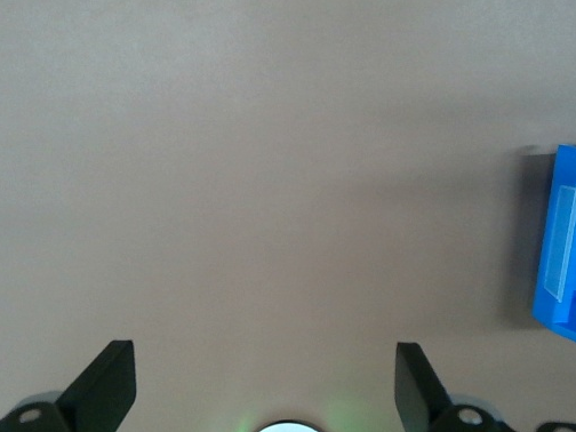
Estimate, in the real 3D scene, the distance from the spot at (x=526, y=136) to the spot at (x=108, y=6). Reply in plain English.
Straight line: 0.564 metres.
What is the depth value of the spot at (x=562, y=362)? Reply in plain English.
Depth: 0.670 metres.
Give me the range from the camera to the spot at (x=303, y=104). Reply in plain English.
I'd say 0.575 metres.
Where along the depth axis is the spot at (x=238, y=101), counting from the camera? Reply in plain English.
0.579 metres from the camera.
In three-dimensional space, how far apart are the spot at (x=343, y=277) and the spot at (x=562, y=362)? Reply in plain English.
It comes to 0.365 metres.
